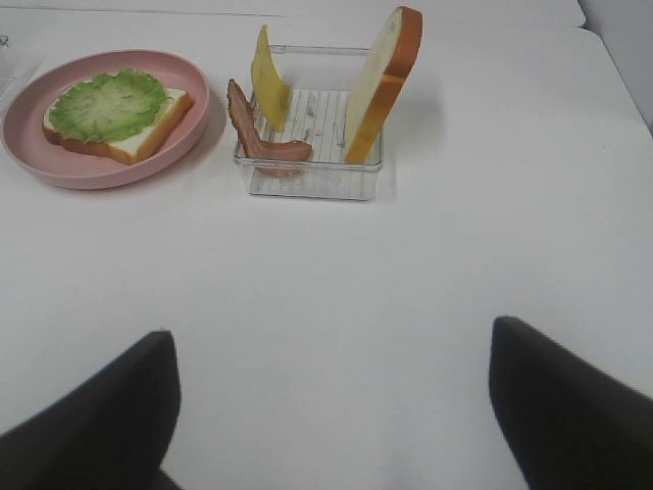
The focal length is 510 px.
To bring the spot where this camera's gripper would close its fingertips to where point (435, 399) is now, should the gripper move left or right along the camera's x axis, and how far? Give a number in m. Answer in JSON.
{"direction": "right", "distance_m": 0.075}

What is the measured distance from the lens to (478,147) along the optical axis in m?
0.524

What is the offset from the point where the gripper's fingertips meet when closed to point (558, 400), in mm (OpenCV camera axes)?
(41, -1, -30)

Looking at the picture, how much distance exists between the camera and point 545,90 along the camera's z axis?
0.585 m

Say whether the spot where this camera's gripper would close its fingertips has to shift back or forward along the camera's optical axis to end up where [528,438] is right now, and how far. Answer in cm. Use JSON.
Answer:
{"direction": "back", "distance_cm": 1.8}

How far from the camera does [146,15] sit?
0.701 meters

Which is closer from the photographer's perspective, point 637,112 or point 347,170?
point 347,170

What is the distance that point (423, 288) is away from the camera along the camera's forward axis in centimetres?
41.5

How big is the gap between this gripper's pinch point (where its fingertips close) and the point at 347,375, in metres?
0.259

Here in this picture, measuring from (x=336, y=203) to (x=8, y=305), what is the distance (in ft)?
0.927

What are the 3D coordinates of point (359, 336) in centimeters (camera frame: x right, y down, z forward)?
(2.5, 8.4, 38.7)

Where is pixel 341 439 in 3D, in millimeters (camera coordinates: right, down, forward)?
(10, 141, 339)

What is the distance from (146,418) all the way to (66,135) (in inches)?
18.63

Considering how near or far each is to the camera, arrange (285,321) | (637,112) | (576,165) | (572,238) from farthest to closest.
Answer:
(637,112)
(576,165)
(572,238)
(285,321)

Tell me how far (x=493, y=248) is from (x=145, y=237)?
0.997 ft

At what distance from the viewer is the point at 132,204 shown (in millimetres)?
478

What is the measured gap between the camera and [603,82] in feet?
1.950

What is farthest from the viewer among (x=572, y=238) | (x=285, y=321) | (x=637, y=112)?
(x=637, y=112)

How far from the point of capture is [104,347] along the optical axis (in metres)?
0.385

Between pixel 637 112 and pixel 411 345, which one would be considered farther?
pixel 637 112

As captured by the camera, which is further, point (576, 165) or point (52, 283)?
point (576, 165)

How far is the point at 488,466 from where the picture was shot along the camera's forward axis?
0.328 metres

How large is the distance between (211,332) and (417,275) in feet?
0.563

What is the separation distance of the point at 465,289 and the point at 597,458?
34.3cm

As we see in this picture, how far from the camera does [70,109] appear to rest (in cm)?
52.3

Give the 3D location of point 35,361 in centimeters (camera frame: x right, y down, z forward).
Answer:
(-21.3, 10.0, 37.8)

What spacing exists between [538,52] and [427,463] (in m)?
0.515
